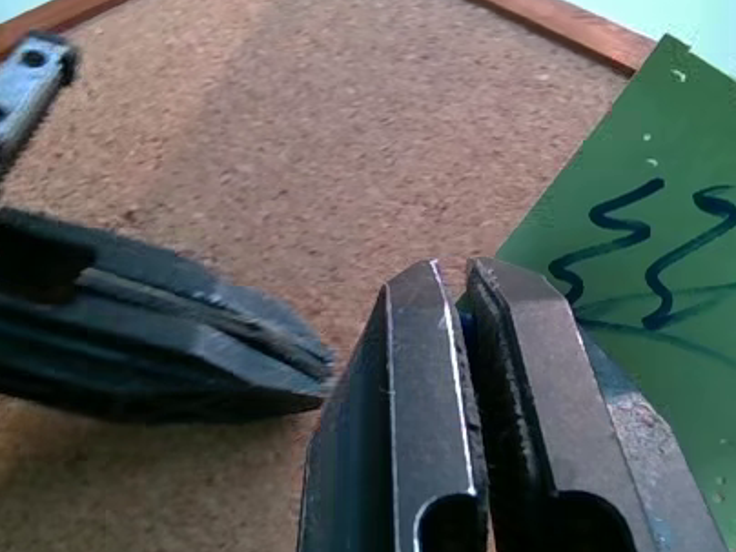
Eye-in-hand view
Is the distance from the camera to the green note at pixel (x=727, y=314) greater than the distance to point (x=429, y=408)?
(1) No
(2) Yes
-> 2
